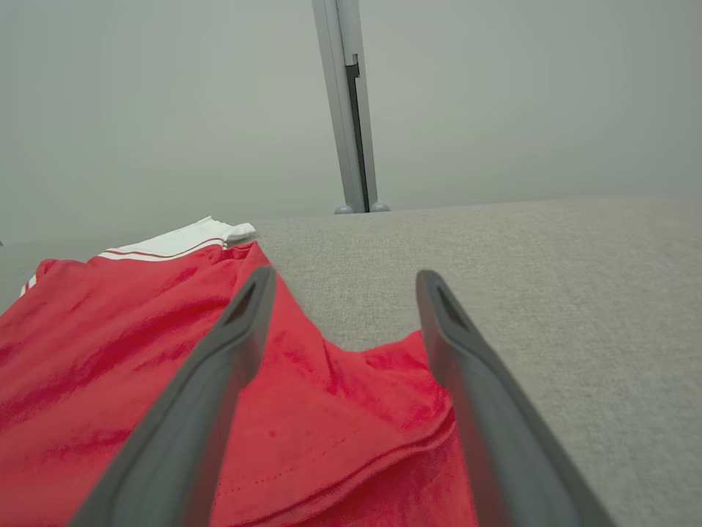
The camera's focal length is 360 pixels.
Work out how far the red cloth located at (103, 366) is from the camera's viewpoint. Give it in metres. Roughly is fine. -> about 0.21 metres
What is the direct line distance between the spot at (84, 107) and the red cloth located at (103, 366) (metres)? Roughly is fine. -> about 0.67 metres
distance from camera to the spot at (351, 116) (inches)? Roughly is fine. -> about 24 inches
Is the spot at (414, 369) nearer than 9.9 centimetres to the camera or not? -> no
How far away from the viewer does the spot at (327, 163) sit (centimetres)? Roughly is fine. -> about 65 centimetres
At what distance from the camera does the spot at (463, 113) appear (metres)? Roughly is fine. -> about 0.57 metres
